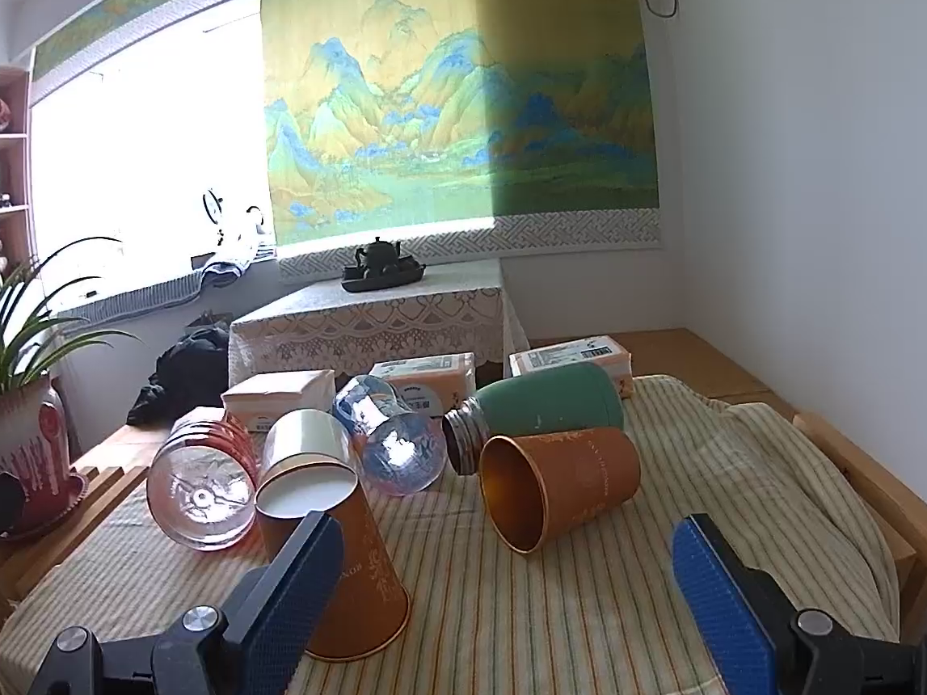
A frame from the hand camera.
> Measure the width of the orange paper cup at (541,485) from the image. Reply in plain English.
About 58 mm.
> Estimate depth: the orange paper cup at (541,485). Reply in plain English.
It's 261 mm away.
> What size is the orange paper cup at (541,485) along its longest edge? Reply in plain English.
100 mm end to end.
